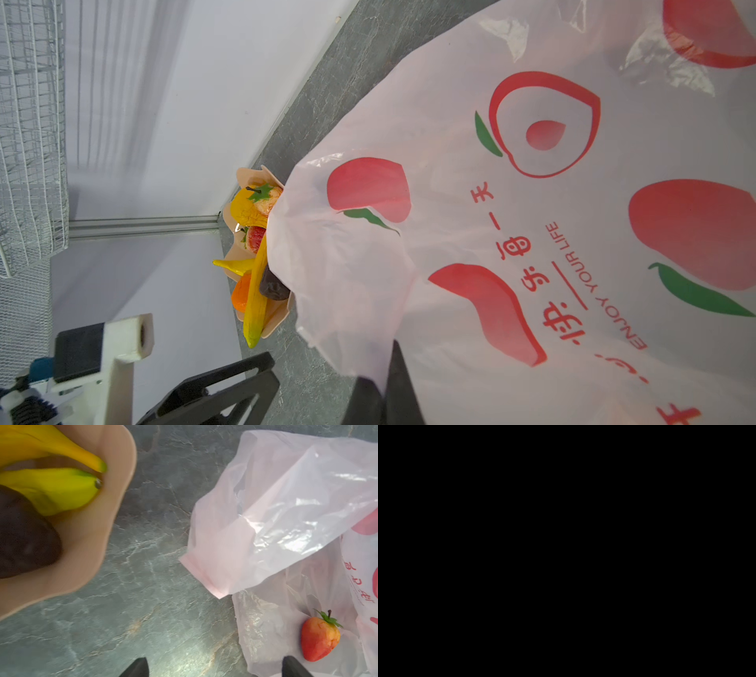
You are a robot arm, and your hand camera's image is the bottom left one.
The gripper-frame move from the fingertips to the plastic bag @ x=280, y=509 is 4.5 centimetres right, 7.3 centimetres up and 5.0 centimetres forward.
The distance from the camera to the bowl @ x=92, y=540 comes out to 13.8 centimetres.
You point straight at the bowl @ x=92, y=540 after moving 9.5 centimetres left and 4.7 centimetres up.
